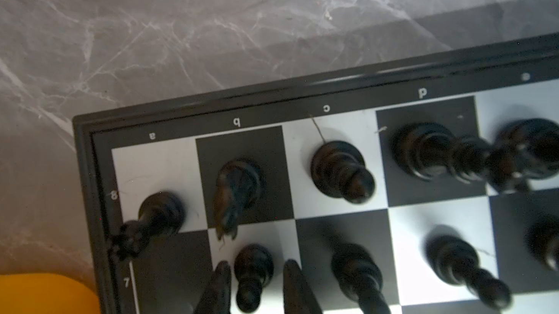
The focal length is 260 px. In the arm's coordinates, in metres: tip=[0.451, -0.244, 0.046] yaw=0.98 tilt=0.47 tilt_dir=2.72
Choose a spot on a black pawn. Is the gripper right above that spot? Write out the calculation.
Black pawn: pixel (253, 272)
Where the gripper would land: (256, 277)
Gap right in the image ≈ -0.002 m
Gap up in the image ≈ 0.002 m
Image right, in the arm's axes = (cos(yaw), sin(yaw)) = (cos(0.98), sin(0.98)) = (0.557, 0.830)
Image up, in the arm's axes = (-sin(yaw), cos(yaw)) = (-0.830, 0.557)
Move = gap right · image right + gap up · image up = -0.002 · (0.557, 0.830) + 0.002 · (-0.830, 0.557) = (-0.003, -0.001) m
New position = tip + move = (0.451, -0.244) + (-0.003, -0.001) = (0.448, -0.245) m
Length of the move = √((-0.003)² + (-0.001)²) = 0.003 m
Lined up (within 0.02 m)? 0.003 < 0.02, so yes
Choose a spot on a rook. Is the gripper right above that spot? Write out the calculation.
Rook: pixel (158, 212)
Where the gripper would land: (256, 277)
Gap right in the image ≈ -0.037 m
Gap up in the image ≈ 0.022 m
Image right, in the arm's axes = (cos(yaw), sin(yaw)) = (cos(0.98), sin(0.98)) = (0.557, 0.830)
Image up, in the arm's axes = (-sin(yaw), cos(yaw)) = (-0.830, 0.557)
Move = gap right · image right + gap up · image up = -0.037 · (0.557, 0.830) + 0.022 · (-0.830, 0.557) = (-0.039, -0.018) m
New position = tip + move = (0.451, -0.244) + (-0.039, -0.018) = (0.412, -0.262) m
Length of the move = √((-0.039)² + (-0.018)²) = 0.043 m
Lined up (within 0.02 m)? 0.043 ≥ 0.02, so no
